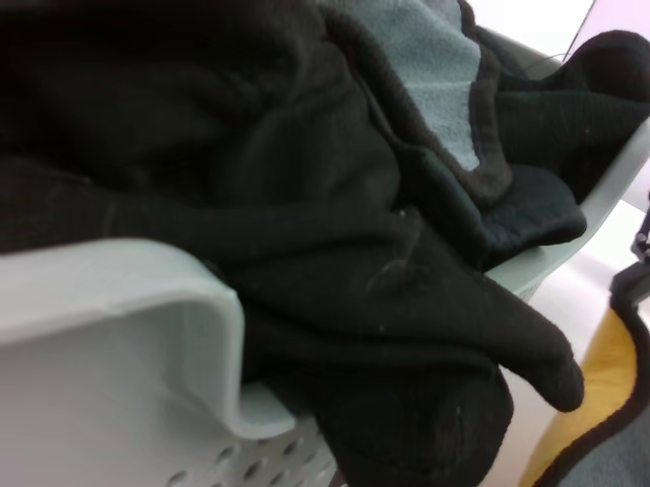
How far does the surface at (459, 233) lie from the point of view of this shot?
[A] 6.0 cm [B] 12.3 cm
B
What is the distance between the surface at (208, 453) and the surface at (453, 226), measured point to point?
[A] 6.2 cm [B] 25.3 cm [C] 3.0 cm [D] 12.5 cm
A
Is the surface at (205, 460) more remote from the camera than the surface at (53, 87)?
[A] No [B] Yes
B
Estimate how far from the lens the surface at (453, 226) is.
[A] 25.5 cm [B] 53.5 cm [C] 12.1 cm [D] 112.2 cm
C
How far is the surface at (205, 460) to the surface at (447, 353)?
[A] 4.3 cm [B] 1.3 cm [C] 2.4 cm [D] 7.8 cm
A
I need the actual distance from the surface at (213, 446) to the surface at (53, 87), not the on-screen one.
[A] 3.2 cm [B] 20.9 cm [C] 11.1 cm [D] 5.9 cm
D
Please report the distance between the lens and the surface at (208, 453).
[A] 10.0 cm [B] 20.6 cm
A
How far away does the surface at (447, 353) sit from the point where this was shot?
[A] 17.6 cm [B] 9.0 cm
B
